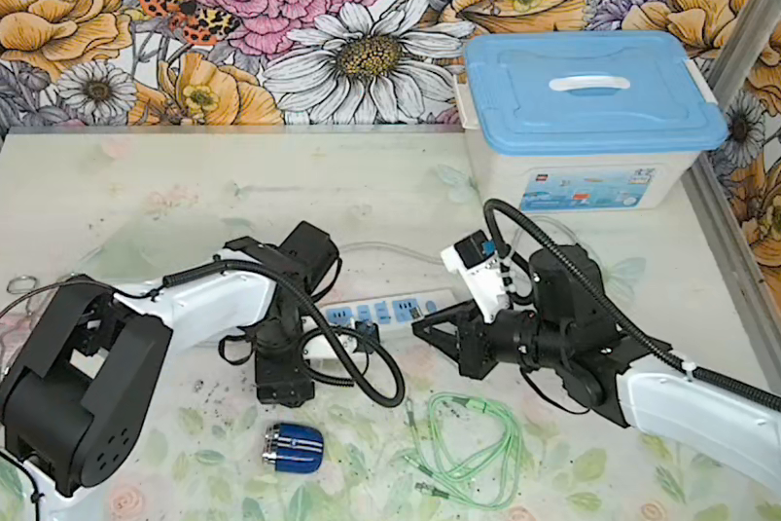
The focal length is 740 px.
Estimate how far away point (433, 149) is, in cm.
122.9
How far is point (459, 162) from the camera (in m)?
1.198
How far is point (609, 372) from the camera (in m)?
0.644
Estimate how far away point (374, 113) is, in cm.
126.9
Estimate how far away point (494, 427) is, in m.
0.918
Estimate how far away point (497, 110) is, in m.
1.015
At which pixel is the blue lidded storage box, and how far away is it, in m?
(552, 121), 1.016 m
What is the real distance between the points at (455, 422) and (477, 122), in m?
0.404
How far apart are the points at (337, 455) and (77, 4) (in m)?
0.737
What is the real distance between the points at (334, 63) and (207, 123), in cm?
24.9
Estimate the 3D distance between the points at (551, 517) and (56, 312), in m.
0.619
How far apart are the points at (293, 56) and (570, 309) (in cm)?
64.1
